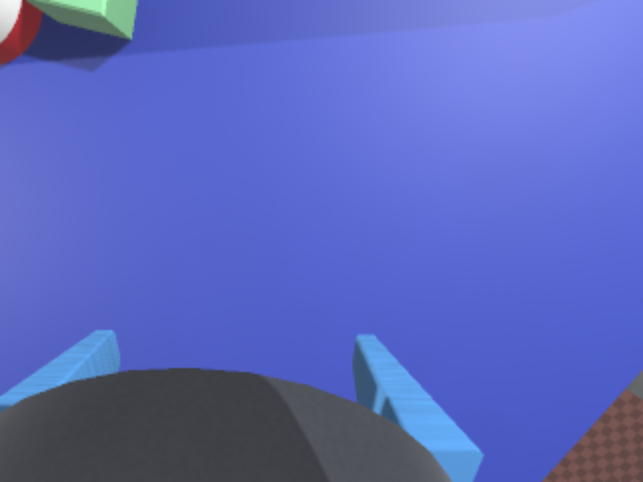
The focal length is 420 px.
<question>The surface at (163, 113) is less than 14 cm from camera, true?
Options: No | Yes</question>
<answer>No</answer>
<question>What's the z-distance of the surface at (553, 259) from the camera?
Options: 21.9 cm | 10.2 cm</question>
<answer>21.9 cm</answer>
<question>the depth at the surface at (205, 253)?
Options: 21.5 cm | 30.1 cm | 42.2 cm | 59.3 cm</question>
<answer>21.5 cm</answer>
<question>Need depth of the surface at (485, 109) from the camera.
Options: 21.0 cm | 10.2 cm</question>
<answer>21.0 cm</answer>
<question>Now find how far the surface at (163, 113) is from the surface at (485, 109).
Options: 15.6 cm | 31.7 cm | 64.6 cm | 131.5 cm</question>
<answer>15.6 cm</answer>
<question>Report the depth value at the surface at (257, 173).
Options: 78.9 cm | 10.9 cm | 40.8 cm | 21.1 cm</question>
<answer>21.1 cm</answer>
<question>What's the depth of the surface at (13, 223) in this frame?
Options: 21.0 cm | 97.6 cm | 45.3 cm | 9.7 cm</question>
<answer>21.0 cm</answer>
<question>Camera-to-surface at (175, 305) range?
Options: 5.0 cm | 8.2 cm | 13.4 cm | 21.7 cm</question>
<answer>21.7 cm</answer>
